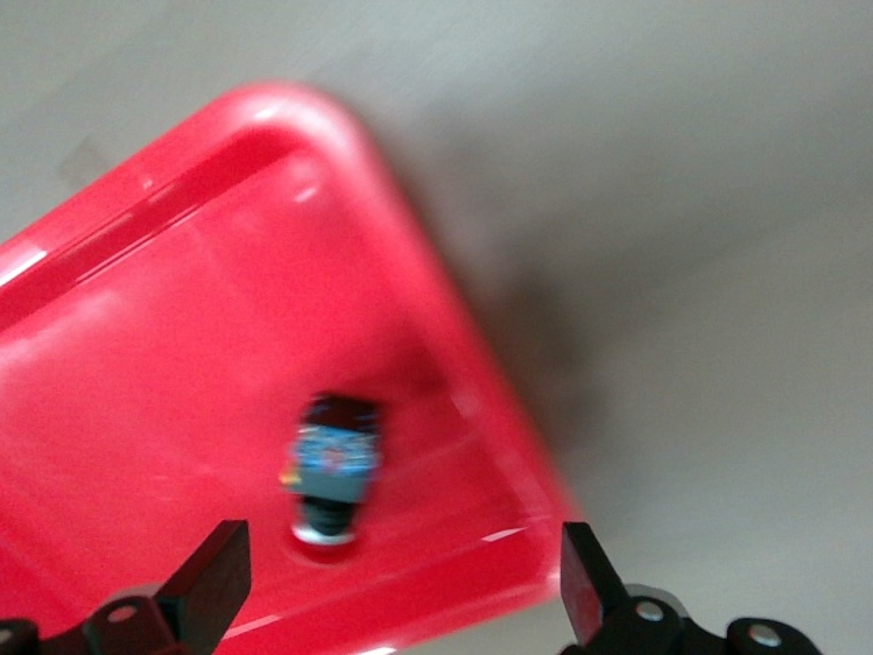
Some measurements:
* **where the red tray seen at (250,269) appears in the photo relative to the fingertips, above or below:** above
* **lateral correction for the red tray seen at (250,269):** left
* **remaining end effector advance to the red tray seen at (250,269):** 7.2 centimetres
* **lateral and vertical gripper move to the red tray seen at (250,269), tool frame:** 7.2 centimetres to the left / 8.4 centimetres up
